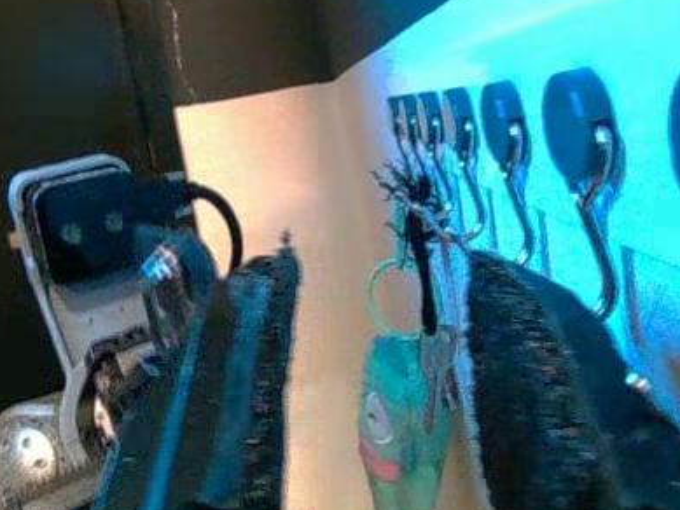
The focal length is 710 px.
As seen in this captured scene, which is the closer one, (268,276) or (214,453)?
(214,453)

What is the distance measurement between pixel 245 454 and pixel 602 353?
0.137 feet

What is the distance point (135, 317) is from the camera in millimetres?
277

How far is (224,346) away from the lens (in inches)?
3.25

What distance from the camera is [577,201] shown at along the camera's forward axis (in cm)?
13.1

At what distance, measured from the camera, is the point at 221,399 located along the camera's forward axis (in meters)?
0.08

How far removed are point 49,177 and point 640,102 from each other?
22.8 centimetres

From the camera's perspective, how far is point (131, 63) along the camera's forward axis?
0.78 m

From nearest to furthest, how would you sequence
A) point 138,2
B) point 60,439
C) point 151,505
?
point 151,505 → point 60,439 → point 138,2

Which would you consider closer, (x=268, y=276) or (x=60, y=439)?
(x=268, y=276)

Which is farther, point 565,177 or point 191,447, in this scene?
point 565,177

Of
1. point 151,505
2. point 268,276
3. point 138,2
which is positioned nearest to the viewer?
point 151,505

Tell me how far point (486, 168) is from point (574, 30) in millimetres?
62

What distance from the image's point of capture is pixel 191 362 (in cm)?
8.1

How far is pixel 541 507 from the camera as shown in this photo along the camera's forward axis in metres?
0.08

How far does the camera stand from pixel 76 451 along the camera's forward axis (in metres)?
0.28

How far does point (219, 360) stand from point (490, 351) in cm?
3.9

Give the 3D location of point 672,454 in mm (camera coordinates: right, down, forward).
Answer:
(32, 19, 72)

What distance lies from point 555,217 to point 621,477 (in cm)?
8.1

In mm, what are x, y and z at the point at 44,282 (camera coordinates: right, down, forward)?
(-110, 10, 260)

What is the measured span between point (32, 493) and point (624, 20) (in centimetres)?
31.2

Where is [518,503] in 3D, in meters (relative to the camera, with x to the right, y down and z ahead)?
(0.021, 0.029, 0.086)

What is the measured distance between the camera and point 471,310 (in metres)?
0.11
